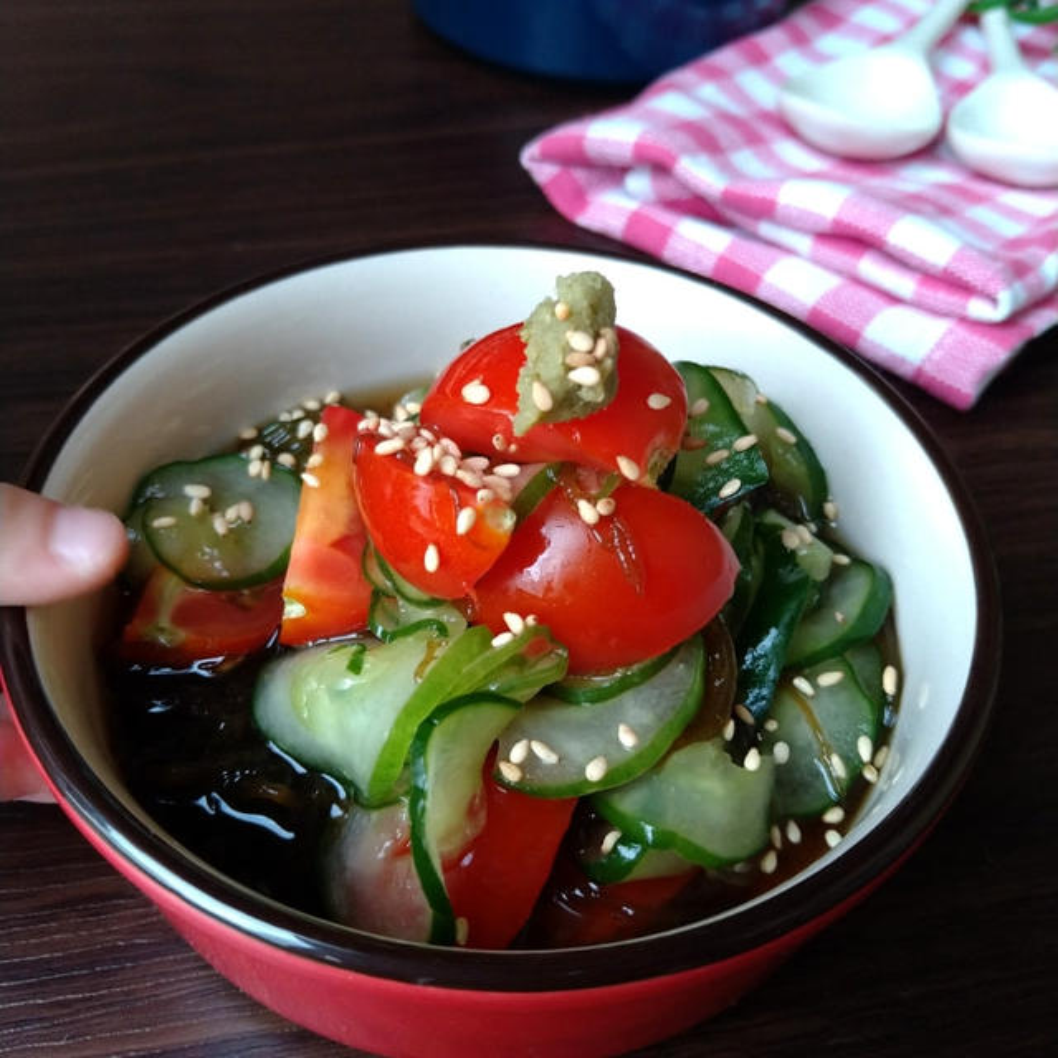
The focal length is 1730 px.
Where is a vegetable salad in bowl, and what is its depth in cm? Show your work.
Pixel: (509, 643)
Edge pixels: (113, 670), (886, 624)
Size in the image = sqrt((886 - 113)**2 + (670 - 624)**2) = 774 px
Actual size ~ 10.4 cm
Distance = focal length * actual size / size in the image = 1730 * 10.4 / 774 = 23.2 cm
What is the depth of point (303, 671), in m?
0.24
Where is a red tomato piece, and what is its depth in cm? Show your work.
Pixel: (574, 433)
Edge pixels: (425, 400), (686, 414)
Size in the image = sqrt((686 - 425)**2 + (414 - 400)**2) = 261 px
Actual size ~ 3.5 cm
Distance = focal length * actual size / size in the image = 1730 * 3.5 / 261 = 23.2 cm
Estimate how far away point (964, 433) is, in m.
0.33
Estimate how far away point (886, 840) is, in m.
0.21
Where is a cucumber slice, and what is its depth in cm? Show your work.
Pixel: (448, 792)
Edge pixels: (432, 941), (468, 696)
Size in the image = sqrt((468 - 432)**2 + (941 - 696)**2) = 248 px
Actual size ~ 3.1 cm
Distance = focal length * actual size / size in the image = 1730 * 3.1 / 248 = 21.6 cm
